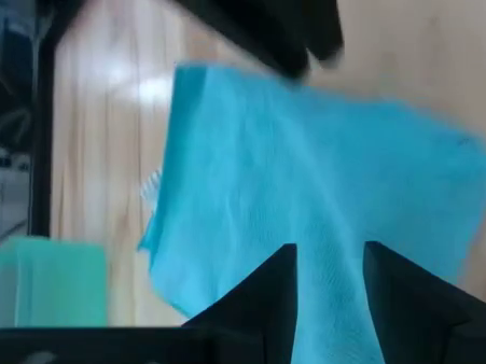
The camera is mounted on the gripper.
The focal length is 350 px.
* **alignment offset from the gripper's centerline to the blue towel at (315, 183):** 0.1 cm to the left, 0.5 cm up
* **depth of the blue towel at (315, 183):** 16.6 cm
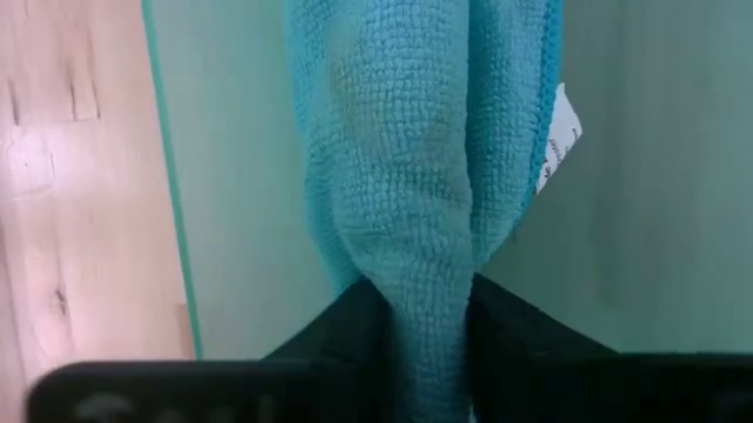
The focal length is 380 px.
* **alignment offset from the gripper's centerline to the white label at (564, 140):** 4.3 cm to the right, 3.7 cm up
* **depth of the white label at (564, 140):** 10.9 cm
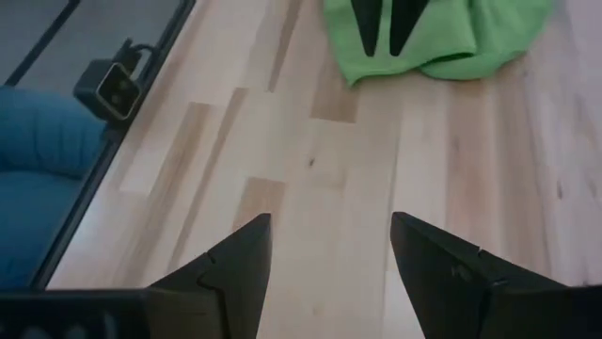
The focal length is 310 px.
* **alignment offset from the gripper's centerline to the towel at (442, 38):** 13.2 cm to the right, 7.5 cm up
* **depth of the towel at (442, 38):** 30.8 cm
